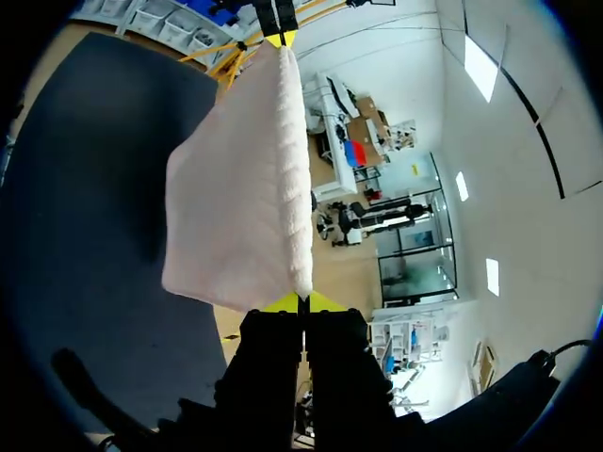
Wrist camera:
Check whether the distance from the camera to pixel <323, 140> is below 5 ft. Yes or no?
no

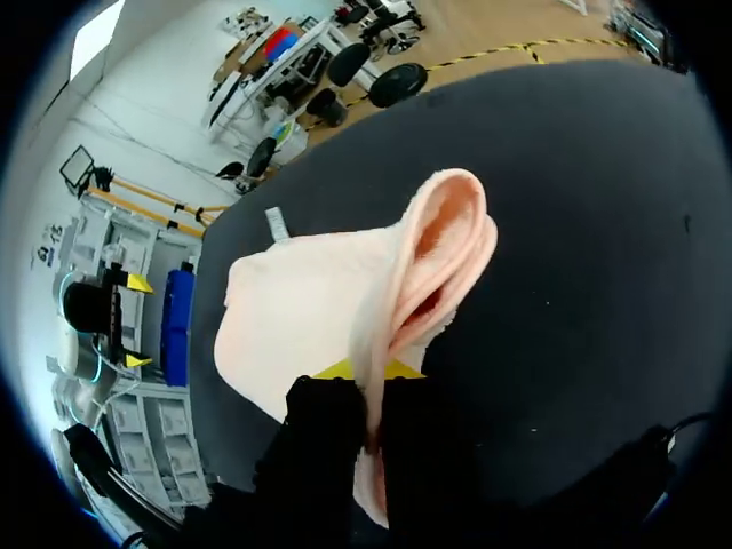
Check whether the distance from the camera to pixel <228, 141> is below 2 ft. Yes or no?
no

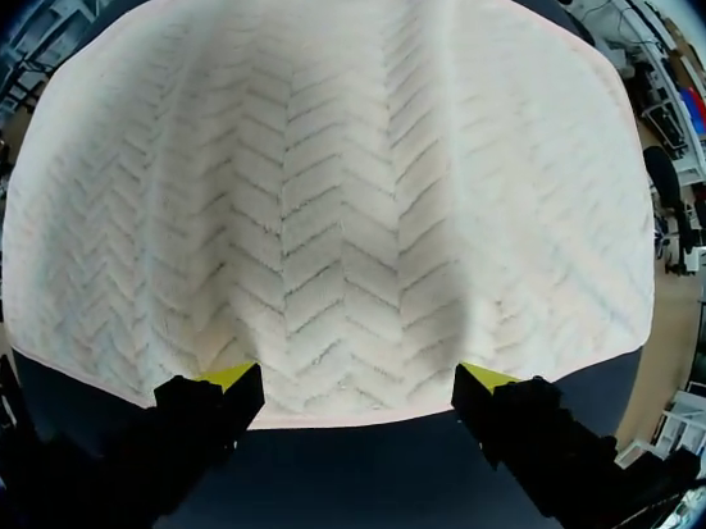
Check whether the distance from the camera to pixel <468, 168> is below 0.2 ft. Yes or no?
no

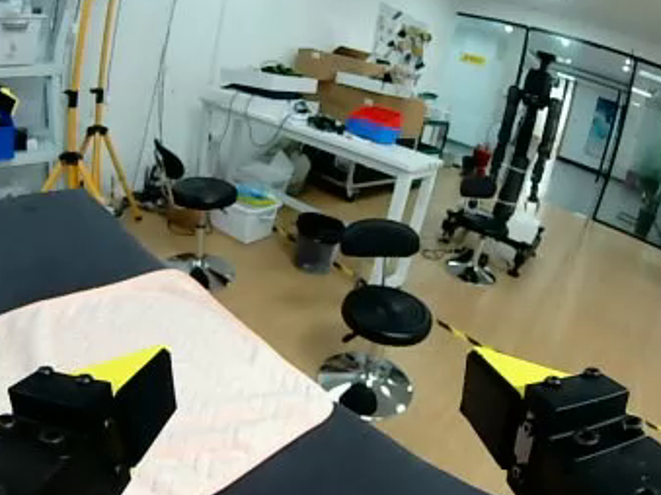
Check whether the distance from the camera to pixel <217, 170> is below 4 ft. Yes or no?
no

